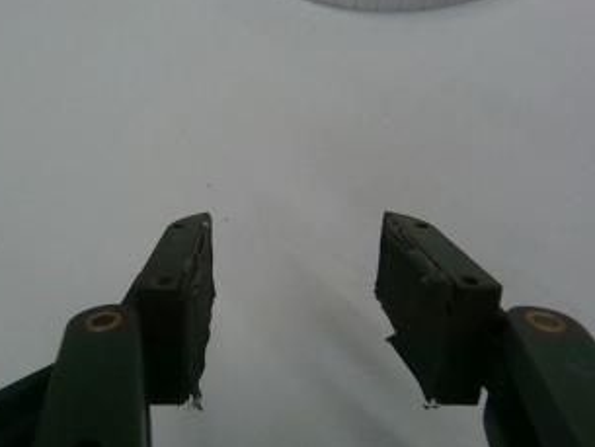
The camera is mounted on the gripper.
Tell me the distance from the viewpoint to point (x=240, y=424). Point (x=240, y=424) sits about 13.0 cm away.
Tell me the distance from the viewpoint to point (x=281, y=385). Point (x=281, y=385) sits about 13.4 cm away.
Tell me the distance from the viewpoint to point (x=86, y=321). Point (x=86, y=321) sits about 6.6 cm away.
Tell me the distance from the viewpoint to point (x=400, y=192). Point (x=400, y=192) sits about 16.0 cm away.
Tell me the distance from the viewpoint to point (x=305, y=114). Point (x=305, y=114) sits about 17.9 cm away.
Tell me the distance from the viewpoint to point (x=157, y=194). Point (x=157, y=194) sits about 16.8 cm away.
